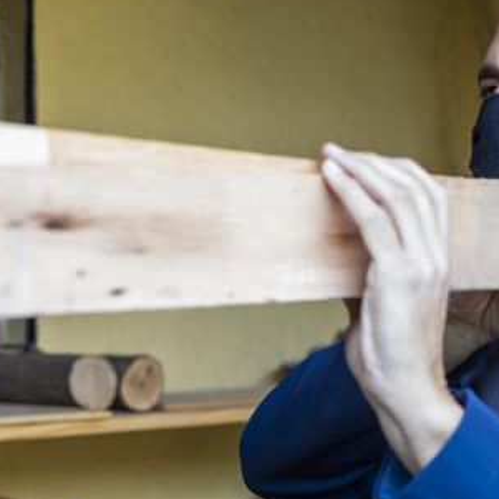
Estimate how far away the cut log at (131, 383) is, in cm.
317.8
